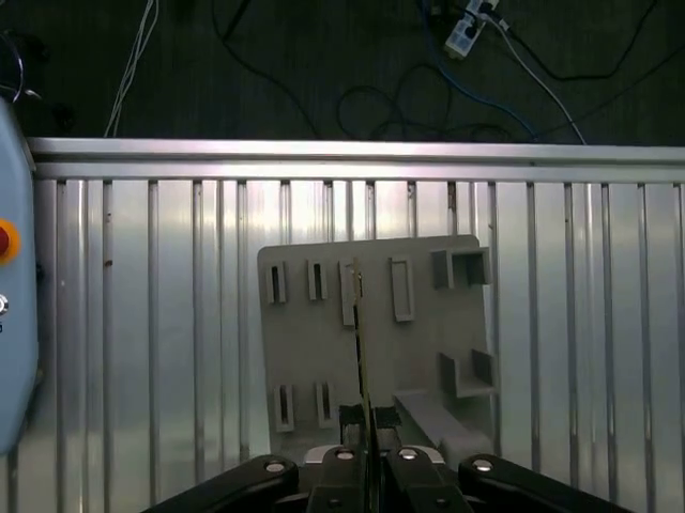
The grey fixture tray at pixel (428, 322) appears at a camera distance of 15.4 in.
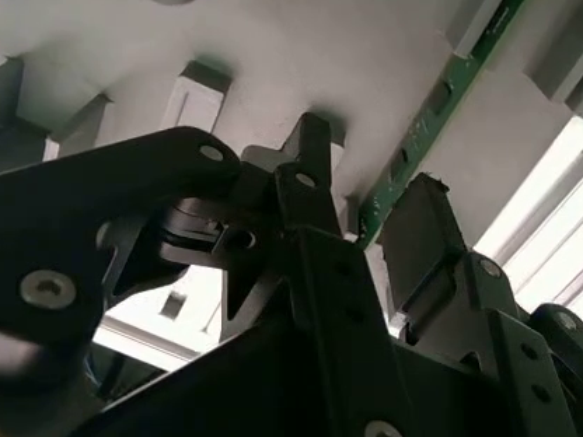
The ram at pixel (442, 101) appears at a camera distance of 7.3 in.
